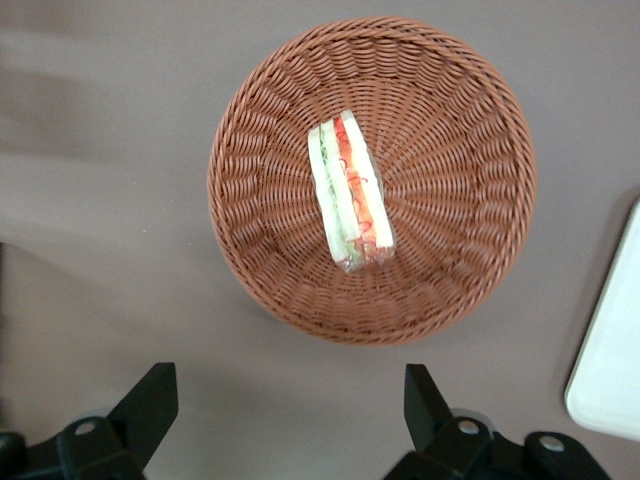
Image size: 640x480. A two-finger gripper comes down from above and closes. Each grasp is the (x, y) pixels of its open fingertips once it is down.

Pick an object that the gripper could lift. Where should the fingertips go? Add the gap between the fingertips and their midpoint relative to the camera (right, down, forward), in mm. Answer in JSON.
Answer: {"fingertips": [[304, 218], [400, 187]], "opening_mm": 80, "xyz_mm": [23, -34, 311]}

